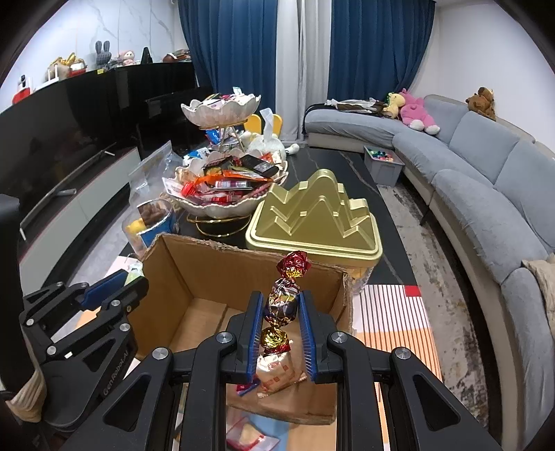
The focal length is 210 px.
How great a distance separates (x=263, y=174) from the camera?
430 millimetres

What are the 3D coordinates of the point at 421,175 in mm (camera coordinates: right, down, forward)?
(880, -396, 1088)

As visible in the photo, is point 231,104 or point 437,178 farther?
point 437,178

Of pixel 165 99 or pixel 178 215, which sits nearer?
pixel 178 215

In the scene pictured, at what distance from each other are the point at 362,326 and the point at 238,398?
219 millimetres

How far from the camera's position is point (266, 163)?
0.454 meters

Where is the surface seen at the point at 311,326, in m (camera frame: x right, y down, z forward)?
(0.013, 0.036, 0.083)

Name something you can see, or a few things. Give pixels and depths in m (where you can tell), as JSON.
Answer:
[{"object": "grey sofa", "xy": [486, 181]}, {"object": "open cardboard box", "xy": [208, 270], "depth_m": 0.265}]

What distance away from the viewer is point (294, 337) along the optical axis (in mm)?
290

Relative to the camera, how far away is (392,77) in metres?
1.672

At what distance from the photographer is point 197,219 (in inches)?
16.09

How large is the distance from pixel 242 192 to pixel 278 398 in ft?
1.194

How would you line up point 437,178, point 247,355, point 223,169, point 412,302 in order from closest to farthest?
point 247,355 → point 412,302 → point 223,169 → point 437,178

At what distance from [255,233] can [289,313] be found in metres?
0.215

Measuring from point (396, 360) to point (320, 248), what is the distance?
0.239 m

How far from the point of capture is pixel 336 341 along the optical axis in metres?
0.071

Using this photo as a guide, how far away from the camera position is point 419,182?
1.123 metres

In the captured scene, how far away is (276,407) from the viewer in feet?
0.706
